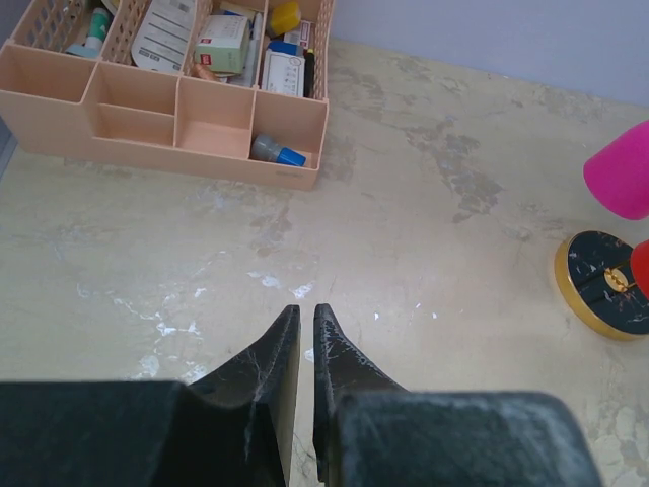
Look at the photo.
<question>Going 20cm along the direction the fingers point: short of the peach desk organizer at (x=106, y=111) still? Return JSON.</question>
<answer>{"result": true}</answer>
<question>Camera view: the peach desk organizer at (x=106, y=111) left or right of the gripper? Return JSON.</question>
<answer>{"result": "left"}</answer>
